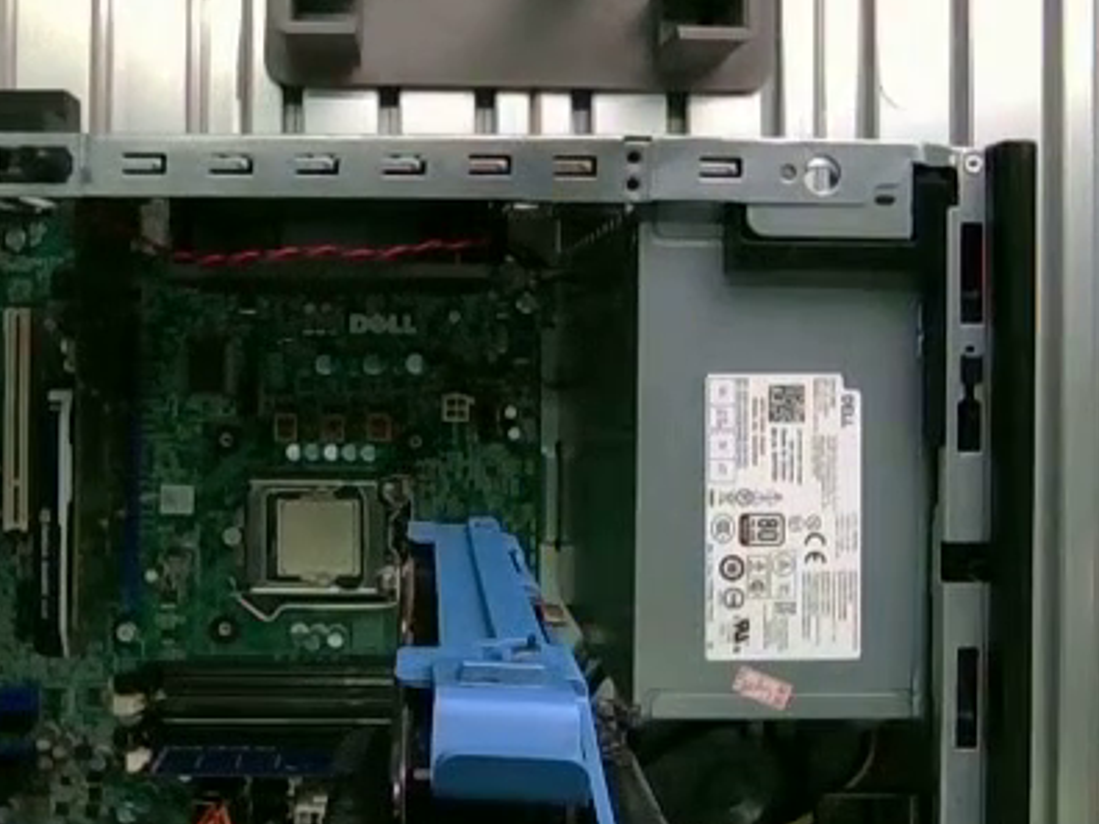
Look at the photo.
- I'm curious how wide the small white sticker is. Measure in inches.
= 1.6
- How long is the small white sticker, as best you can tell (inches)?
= 3.1
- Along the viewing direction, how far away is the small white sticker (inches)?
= 11.6
